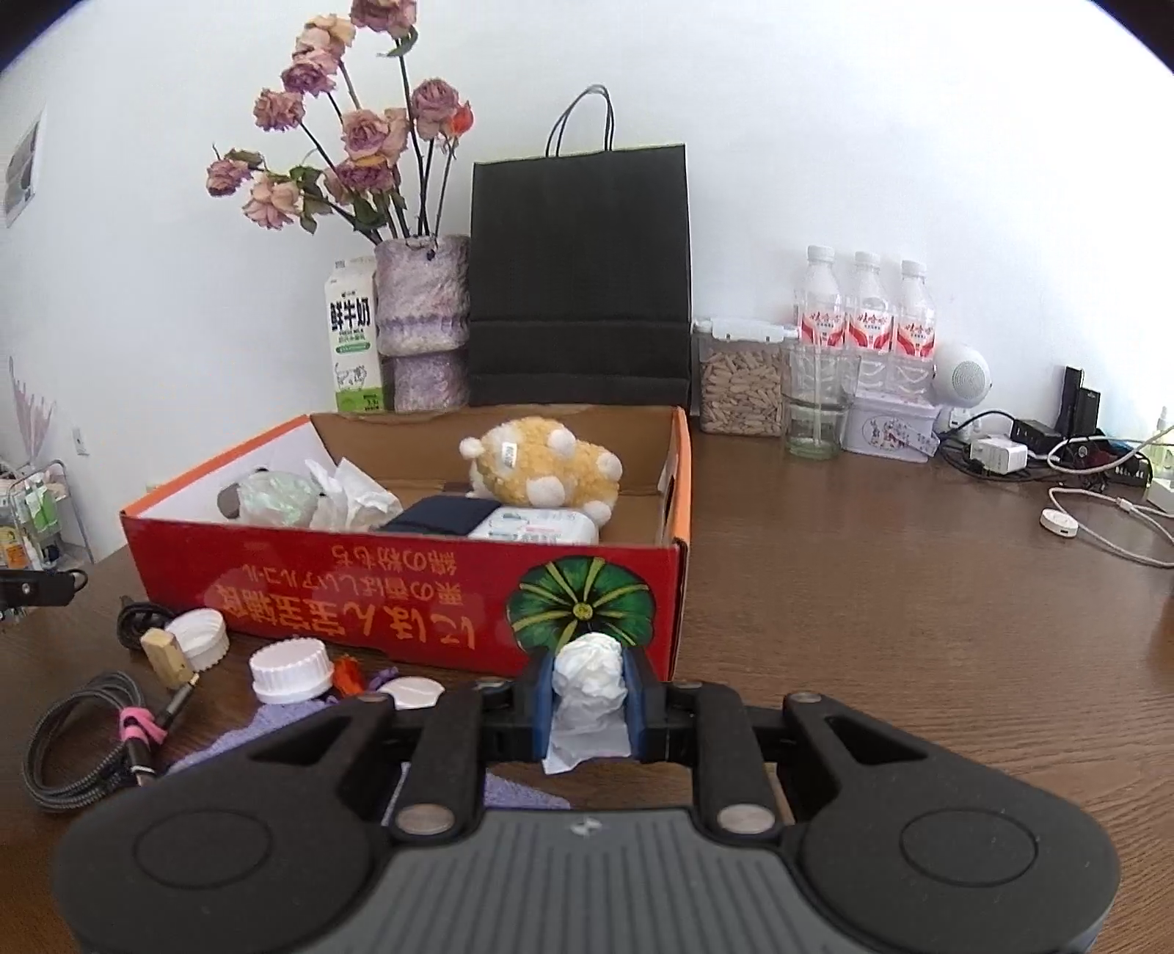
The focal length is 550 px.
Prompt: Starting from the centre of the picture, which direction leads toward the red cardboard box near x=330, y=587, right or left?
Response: left

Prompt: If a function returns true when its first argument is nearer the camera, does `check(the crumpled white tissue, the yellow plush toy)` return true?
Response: yes

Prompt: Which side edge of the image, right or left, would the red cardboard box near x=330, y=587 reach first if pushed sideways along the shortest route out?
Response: left

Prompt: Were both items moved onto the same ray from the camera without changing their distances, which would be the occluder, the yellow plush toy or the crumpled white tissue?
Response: the crumpled white tissue

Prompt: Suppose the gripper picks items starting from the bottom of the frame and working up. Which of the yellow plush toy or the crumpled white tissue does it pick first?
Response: the crumpled white tissue

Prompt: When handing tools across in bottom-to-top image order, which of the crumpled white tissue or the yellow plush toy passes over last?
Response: the yellow plush toy

